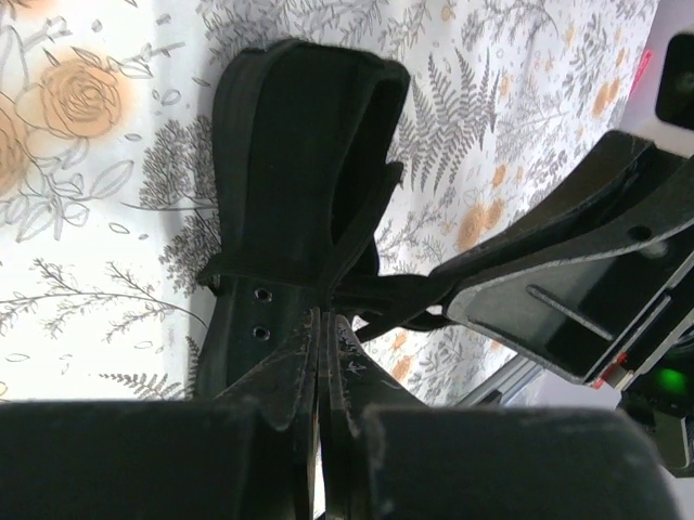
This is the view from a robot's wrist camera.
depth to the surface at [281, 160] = 7.1 in
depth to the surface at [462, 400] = 22.7 in
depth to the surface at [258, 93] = 7.0 in
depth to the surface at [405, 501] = 1.2 in
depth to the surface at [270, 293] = 7.9 in
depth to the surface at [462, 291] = 6.5 in
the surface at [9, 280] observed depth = 6.4 in
